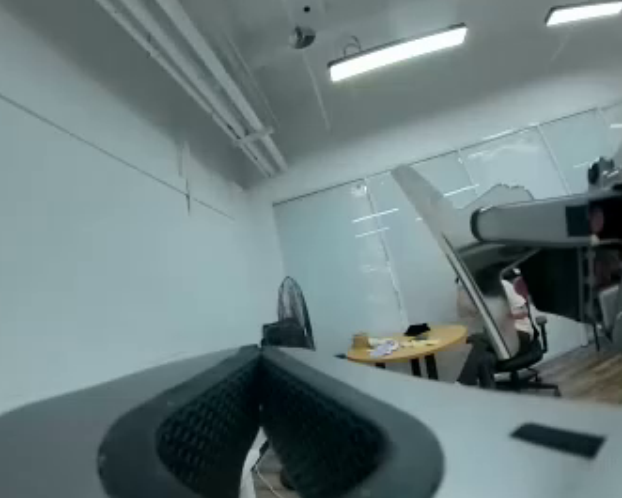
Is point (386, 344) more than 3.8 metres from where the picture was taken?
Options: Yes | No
No
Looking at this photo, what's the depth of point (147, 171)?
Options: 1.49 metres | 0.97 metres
1.49 metres
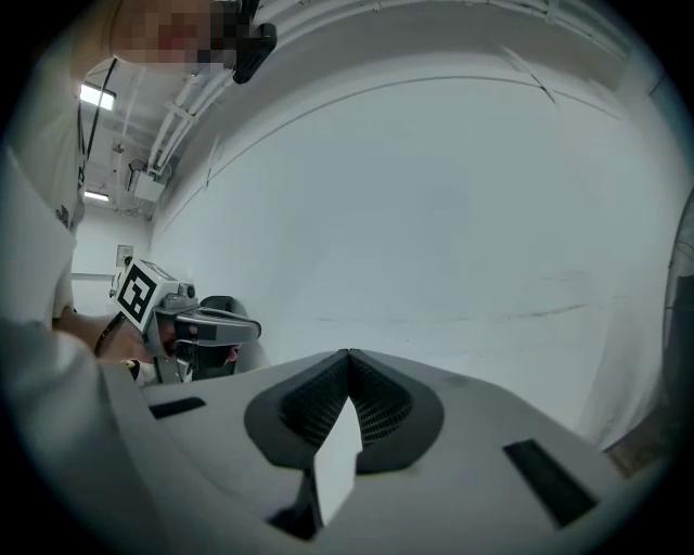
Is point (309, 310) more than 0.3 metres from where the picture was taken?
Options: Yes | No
Yes
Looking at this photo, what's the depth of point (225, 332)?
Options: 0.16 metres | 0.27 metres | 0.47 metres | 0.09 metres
0.16 metres
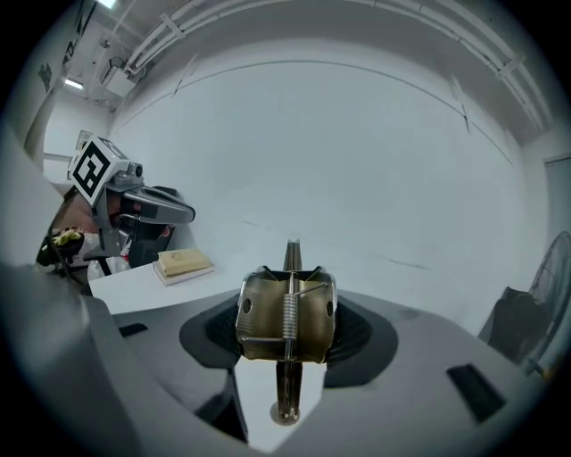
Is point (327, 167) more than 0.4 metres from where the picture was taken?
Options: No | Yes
Yes
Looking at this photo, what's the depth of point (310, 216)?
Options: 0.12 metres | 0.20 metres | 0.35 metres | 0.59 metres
0.59 metres
